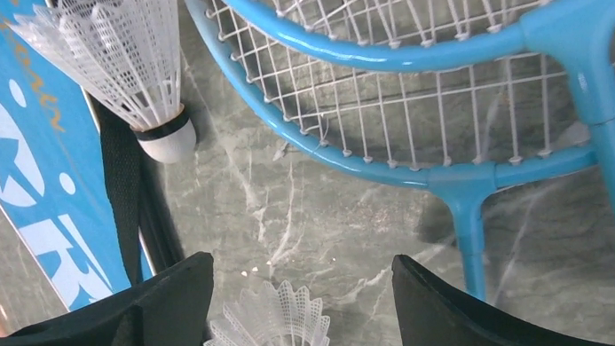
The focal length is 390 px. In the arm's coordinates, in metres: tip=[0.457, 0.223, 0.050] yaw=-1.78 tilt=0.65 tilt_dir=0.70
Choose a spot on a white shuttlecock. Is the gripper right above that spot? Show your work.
White shuttlecock: pixel (108, 40)
Going straight down, the gripper lands at: (342, 221)
Gap right in the picture ≈ -0.070 m
Gap up in the picture ≈ 0.077 m
Picture right, in the arm's axes = (cos(yaw), sin(yaw)) = (cos(-1.78), sin(-1.78)) = (-0.208, -0.978)
Picture up, in the arm's axes = (-sin(yaw), cos(yaw)) = (0.978, -0.208)
Move = gap right × picture right + gap up × picture up = -0.070 × (-0.208, -0.978) + 0.077 × (0.978, -0.208) = (0.090, 0.052) m
Goal = tip + move = (0.457, 0.223) + (0.090, 0.052) = (0.547, 0.275) m
Distance to move = √(0.090² + 0.052²) = 0.104 m
Lined up (within 0.02 m)? 0.104 ≥ 0.02, so no
